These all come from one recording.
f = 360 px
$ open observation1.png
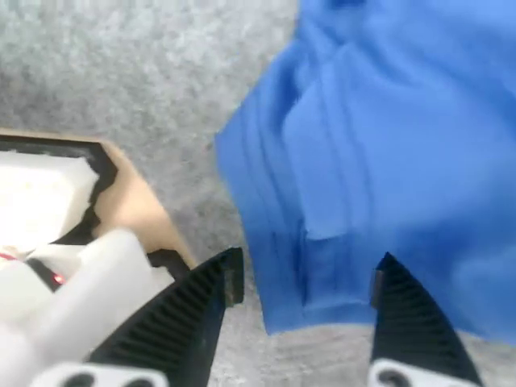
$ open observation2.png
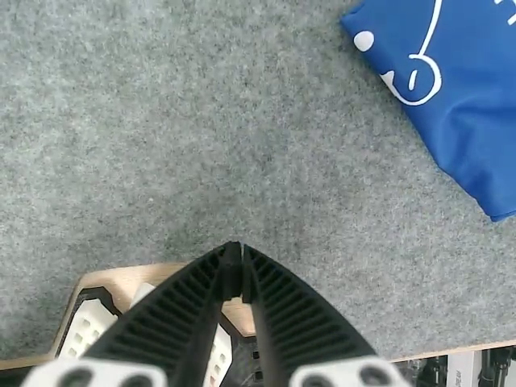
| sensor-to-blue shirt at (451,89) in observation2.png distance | 0.20 metres. |
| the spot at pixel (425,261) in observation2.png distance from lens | 0.25 metres. |
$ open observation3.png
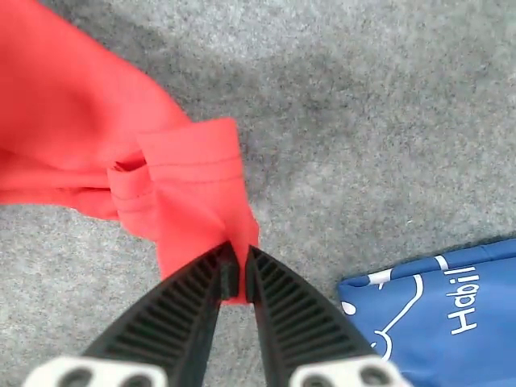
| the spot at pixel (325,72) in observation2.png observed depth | 0.21 metres. |
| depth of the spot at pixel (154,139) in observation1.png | 0.13 metres. |
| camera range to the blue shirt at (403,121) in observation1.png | 0.11 metres. |
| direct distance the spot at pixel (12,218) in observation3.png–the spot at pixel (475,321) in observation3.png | 0.32 metres. |
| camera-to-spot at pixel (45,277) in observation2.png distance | 0.22 metres. |
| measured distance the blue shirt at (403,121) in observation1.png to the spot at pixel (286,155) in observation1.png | 0.04 metres. |
